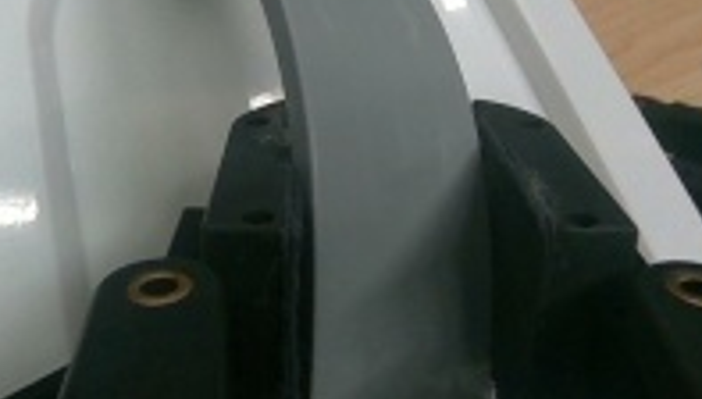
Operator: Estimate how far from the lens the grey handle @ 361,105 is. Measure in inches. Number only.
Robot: 3.4
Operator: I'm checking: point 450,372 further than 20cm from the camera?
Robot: No
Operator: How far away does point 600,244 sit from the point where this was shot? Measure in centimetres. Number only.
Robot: 7.6
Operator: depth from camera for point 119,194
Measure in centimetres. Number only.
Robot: 13.2
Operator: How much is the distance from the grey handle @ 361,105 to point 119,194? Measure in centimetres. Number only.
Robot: 6.2
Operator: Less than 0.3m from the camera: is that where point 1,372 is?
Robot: Yes
